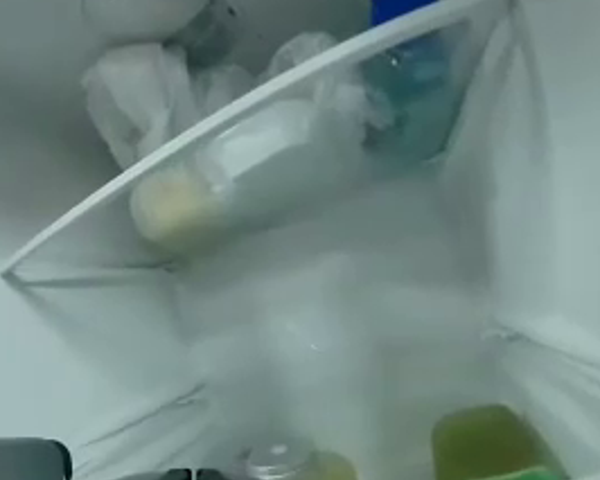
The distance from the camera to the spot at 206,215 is 12.8 inches.
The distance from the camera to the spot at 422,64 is 8.8 inches.
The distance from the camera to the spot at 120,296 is 14.7 inches.
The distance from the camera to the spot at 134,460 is 11.4 inches.
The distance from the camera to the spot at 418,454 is 14.9 inches.
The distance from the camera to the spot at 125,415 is 12.1 inches.
